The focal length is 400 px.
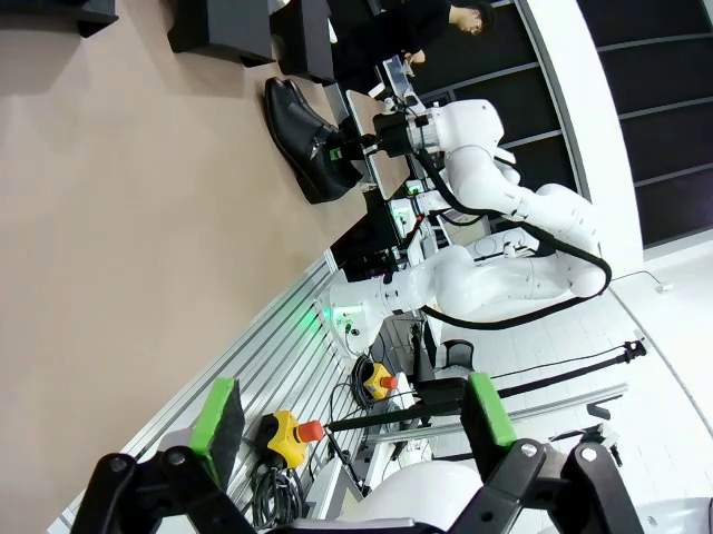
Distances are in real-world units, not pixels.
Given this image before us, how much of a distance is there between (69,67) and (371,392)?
40.26 inches

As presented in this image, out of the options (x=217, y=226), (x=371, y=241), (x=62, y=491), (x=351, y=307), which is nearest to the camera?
(x=62, y=491)

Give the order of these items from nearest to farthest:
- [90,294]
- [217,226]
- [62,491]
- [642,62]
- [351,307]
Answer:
1. [62,491]
2. [90,294]
3. [217,226]
4. [351,307]
5. [642,62]

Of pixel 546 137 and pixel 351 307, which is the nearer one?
pixel 351 307

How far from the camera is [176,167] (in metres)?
0.451

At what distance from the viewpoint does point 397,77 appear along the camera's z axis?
13.073ft

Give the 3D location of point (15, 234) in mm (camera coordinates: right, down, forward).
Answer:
(-268, -31, 236)

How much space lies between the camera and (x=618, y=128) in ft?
10.927

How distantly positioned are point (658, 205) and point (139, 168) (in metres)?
4.644

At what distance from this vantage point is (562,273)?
0.825m

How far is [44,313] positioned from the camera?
250 millimetres

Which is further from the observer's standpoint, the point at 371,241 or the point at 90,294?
the point at 371,241

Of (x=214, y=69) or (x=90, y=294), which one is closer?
(x=90, y=294)

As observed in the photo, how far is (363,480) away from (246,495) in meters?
0.408

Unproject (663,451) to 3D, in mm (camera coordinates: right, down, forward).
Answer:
(1803, 1045, 1705)

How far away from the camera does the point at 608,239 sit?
3.642m

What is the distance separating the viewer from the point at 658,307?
2.849m

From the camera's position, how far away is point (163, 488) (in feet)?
0.284

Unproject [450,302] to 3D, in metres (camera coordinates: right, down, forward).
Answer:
(0.223, 0.068, 0.933)

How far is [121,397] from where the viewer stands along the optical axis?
30.2cm

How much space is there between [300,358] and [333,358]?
15.8cm

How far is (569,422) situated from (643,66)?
3.590 metres

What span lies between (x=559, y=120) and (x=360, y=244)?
2.950m
